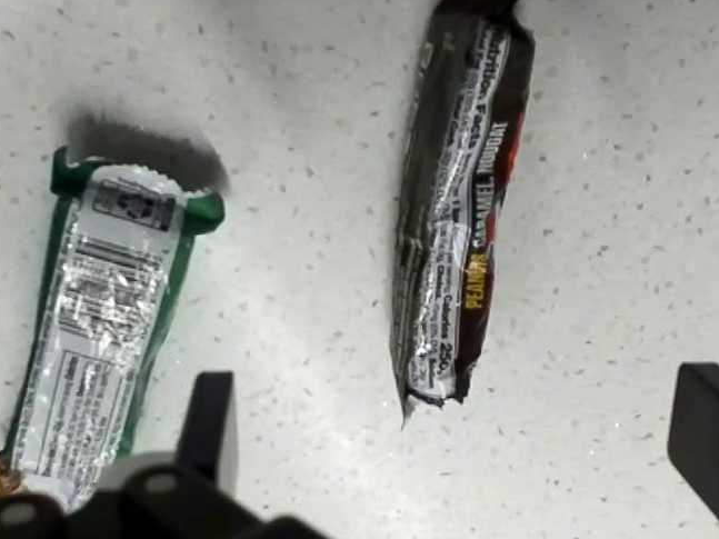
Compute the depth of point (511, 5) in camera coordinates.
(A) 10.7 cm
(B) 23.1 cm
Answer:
(B) 23.1 cm
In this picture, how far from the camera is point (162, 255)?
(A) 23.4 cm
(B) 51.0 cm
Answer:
(A) 23.4 cm
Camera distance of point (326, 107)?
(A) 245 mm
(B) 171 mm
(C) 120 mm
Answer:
(A) 245 mm
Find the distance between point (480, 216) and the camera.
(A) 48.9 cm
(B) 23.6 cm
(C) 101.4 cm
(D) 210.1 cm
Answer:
(B) 23.6 cm
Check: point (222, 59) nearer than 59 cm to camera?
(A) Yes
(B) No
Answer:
(A) Yes
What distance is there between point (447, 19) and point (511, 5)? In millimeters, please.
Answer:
18 mm.
